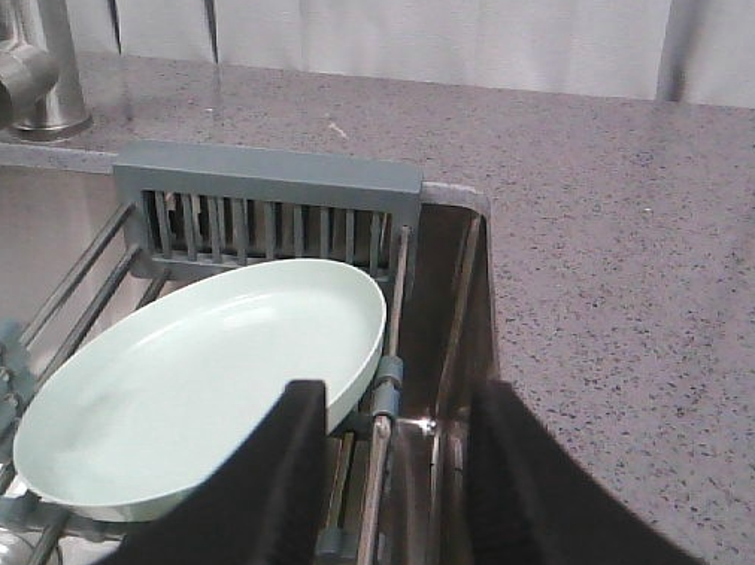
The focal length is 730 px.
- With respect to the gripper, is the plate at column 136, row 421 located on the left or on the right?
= left
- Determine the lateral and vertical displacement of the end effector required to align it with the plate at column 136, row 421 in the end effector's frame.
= Left: 12.9 centimetres; down: 13.7 centimetres
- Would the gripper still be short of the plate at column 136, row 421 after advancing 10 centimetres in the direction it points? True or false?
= True
